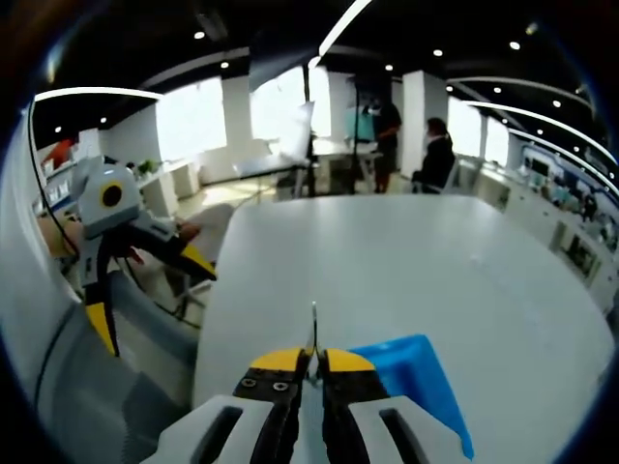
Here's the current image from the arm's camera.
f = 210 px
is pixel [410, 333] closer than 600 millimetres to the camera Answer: yep
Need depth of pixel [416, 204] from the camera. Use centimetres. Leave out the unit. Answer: 67.5
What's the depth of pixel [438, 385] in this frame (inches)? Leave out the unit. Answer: 5.8
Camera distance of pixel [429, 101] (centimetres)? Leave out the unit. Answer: 247.3
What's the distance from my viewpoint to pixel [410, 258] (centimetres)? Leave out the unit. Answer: 40.4
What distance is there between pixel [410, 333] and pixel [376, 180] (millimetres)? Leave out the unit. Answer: 2351
